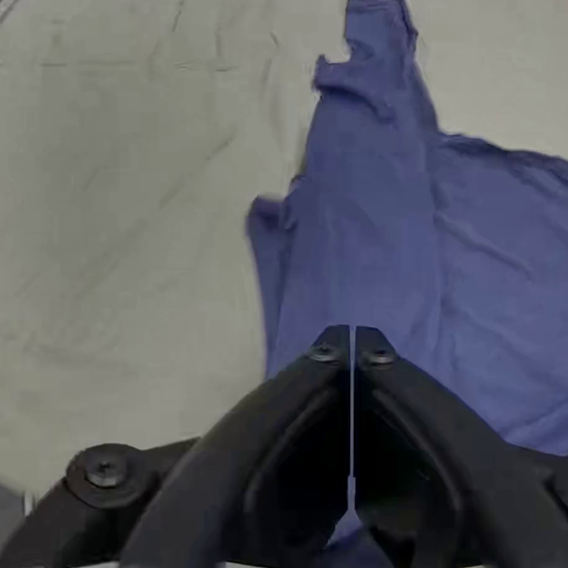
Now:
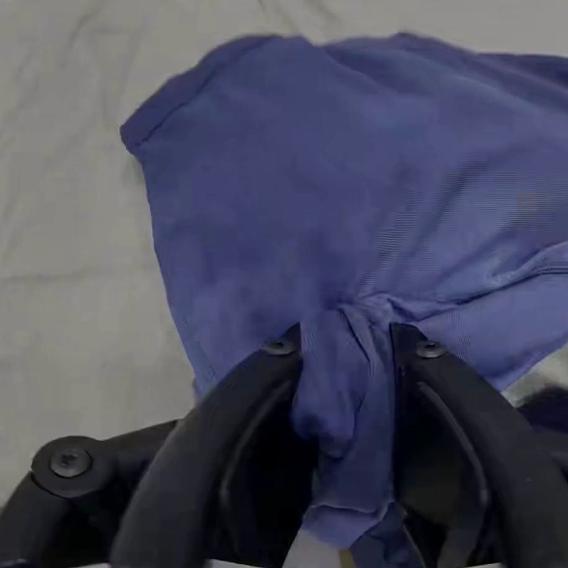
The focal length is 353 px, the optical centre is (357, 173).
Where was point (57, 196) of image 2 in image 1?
[157, 320]
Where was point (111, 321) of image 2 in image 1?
[184, 399]
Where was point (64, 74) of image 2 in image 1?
[164, 234]
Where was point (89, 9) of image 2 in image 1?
[182, 184]
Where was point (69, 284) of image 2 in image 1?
[160, 373]
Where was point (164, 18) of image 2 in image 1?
[236, 214]
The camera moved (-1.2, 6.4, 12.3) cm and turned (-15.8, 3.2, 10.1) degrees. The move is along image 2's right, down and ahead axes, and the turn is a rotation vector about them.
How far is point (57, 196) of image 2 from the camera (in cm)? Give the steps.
In image 1: (157, 320)
Lens distortion: too large to triangulate
Depth by eye ~ 12.7 cm
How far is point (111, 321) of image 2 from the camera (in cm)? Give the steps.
In image 1: (184, 399)
Lens distortion: too large to triangulate
Depth by eye ~ 11.5 cm
